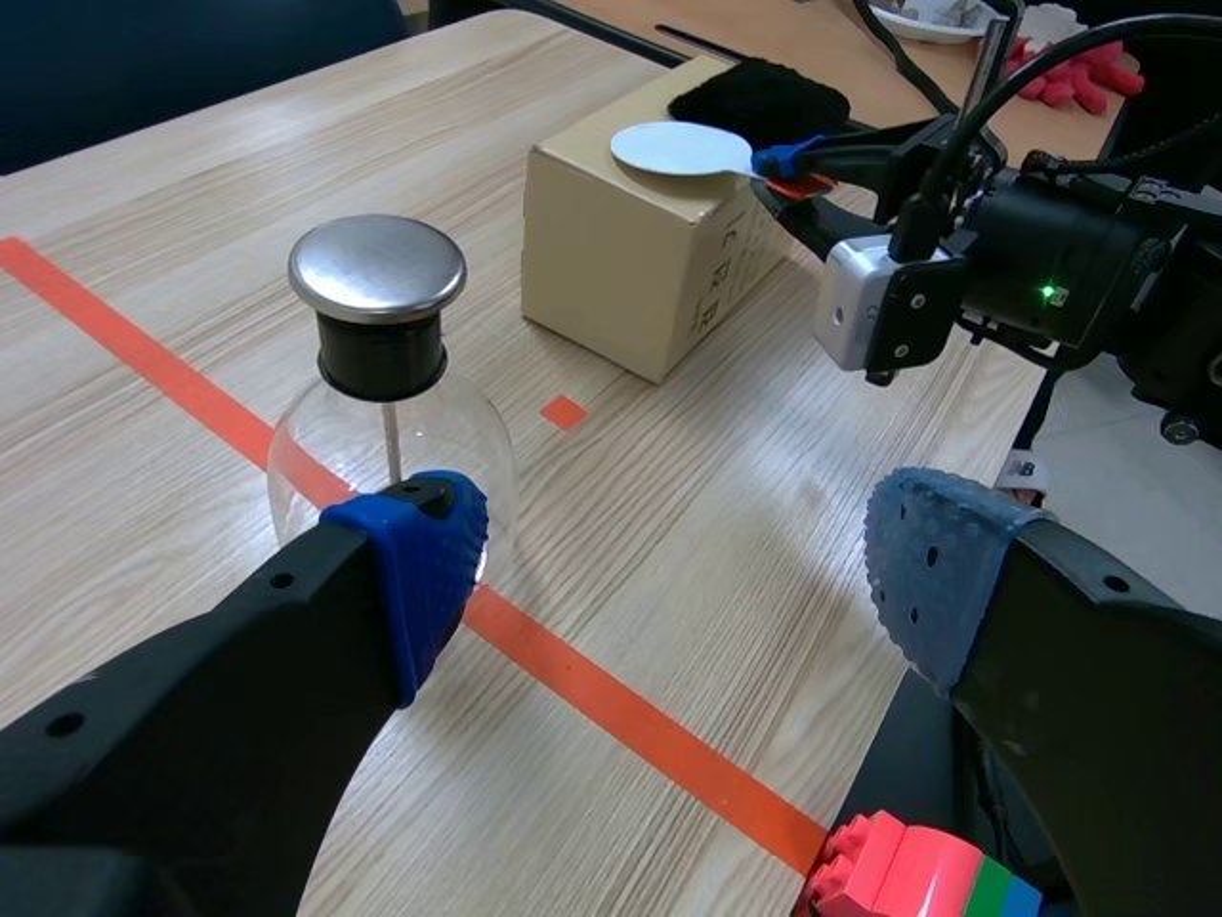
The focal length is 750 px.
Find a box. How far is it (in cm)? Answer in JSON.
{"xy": [638, 258], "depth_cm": 36.6}
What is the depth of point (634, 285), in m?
0.377
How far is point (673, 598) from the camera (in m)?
0.331
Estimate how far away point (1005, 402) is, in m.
0.445
